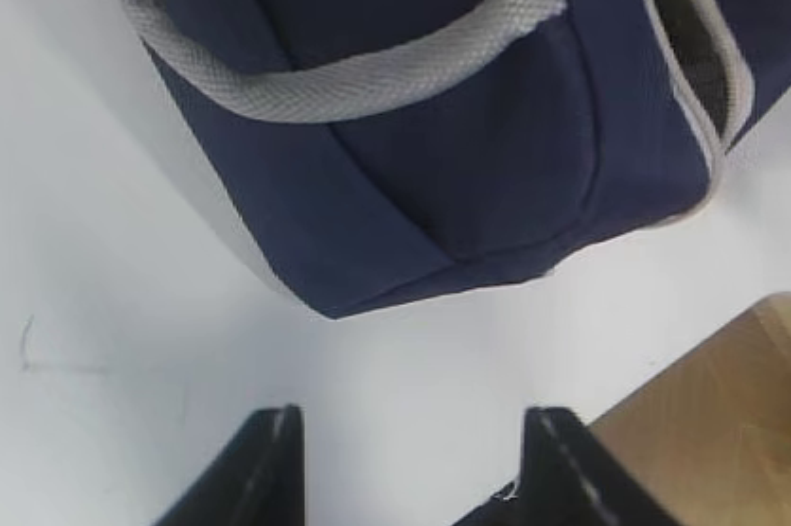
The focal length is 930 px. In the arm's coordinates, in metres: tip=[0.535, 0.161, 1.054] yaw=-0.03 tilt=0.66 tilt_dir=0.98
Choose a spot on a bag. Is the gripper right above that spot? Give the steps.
Bag: pixel (466, 44)
Going straight down, the gripper lands at: (144, 421)
Offset right in the picture ≈ 0.042 m
Offset up in the picture ≈ 0.090 m
Picture right, in the arm's axes = (cos(yaw), sin(yaw)) = (cos(-0.03), sin(-0.03)) = (1.000, -0.030)
Picture up, in the arm's axes = (-sin(yaw), cos(yaw)) = (0.030, 1.000)
Move = offset right × picture right + offset up × picture up = 0.042 × (1.000, -0.030) + 0.090 × (0.030, 1.000) = (0.045, 0.089) m
Goal = tip + move = (0.535, 0.161) + (0.045, 0.089) = (0.580, 0.250) m
Distance to move = √(0.045² + 0.089²) = 0.100 m
Lined up (within 0.02 m)? 0.100 ≥ 0.02, so no
